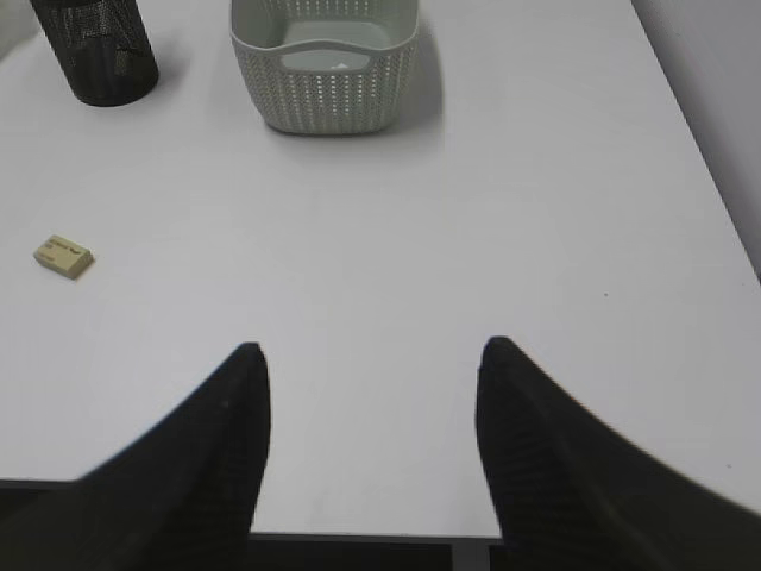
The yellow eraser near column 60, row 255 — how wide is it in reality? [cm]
2.2 cm

